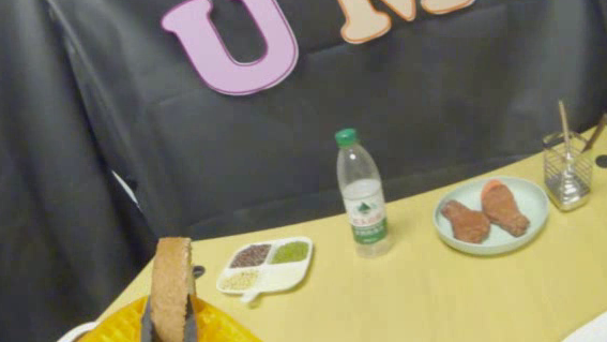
> How far away does the point at (x=117, y=205) sit from the point where this was shot?
a) 569 millimetres
b) 365 millimetres
c) 889 millimetres
d) 234 millimetres
c
> Is the point at (x=45, y=132) further back in the scene than the point at (x=136, y=243)?
a) No
b) Yes
a
> How much distance separates the camera from the point at (x=50, y=249)?
a) 445 millimetres
b) 692 millimetres
b
> Distance of the point at (x=56, y=262) from the lens?
a) 699 millimetres
b) 2118 millimetres
c) 401 millimetres
d) 1217 millimetres
a
> What's the depth of the point at (x=287, y=237) in this frame?
a) 357 millimetres
b) 1396 millimetres
c) 706 millimetres
d) 2761 millimetres
c
> I'd like the distance from the camera to the point at (x=418, y=120).
a) 5215 millimetres
b) 1517 millimetres
c) 2812 millimetres
d) 818 millimetres
d
> How distant is the point at (x=287, y=237) from the point at (x=50, y=249)?
a) 1012 millimetres
b) 344 millimetres
c) 590 millimetres
d) 201 millimetres
c
